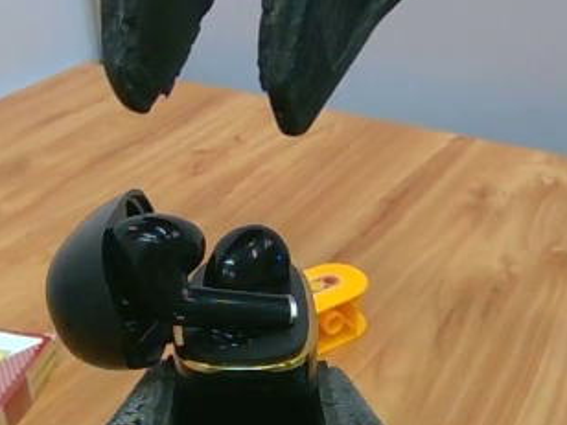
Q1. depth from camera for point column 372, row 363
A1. 44.3 centimetres.

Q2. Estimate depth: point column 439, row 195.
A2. 62.1 centimetres.

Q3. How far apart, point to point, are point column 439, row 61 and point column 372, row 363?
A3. 38.9 centimetres.

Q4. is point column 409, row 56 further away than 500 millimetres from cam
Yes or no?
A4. Yes.

